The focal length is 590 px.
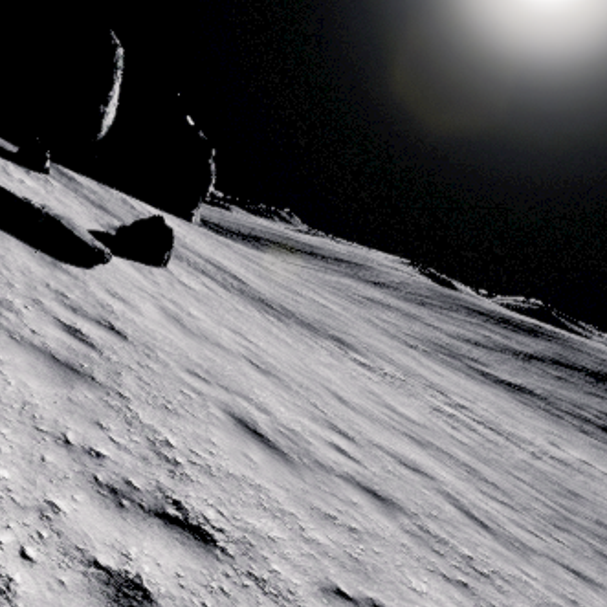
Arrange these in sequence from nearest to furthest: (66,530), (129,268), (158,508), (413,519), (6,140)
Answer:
1. (66,530)
2. (158,508)
3. (413,519)
4. (129,268)
5. (6,140)

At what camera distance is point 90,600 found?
2.67 meters

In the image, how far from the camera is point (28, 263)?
317 inches

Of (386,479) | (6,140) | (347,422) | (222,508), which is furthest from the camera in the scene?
(6,140)

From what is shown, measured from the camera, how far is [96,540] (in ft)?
10.3

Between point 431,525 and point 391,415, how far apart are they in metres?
6.93

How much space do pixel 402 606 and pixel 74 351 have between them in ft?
12.8

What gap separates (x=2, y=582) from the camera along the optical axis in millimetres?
2426

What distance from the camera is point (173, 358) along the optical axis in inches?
315

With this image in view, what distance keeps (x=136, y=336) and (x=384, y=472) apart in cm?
411

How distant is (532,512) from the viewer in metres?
12.2

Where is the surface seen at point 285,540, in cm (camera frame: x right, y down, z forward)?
(-17, 195, 472)

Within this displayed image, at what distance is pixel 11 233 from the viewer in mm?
9120

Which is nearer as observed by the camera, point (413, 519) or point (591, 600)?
point (413, 519)

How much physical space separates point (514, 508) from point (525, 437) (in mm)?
12114

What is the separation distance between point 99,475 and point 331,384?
10214 millimetres

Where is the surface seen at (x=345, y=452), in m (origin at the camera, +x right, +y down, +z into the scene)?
(0.56, 2.18, 8.59)

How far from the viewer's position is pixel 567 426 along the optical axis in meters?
30.0

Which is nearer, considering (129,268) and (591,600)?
(591,600)

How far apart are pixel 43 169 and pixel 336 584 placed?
18655 mm

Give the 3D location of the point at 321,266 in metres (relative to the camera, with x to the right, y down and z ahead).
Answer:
(1.84, -4.48, 78.51)

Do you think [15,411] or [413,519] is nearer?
[15,411]

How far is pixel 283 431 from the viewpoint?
7.76 m
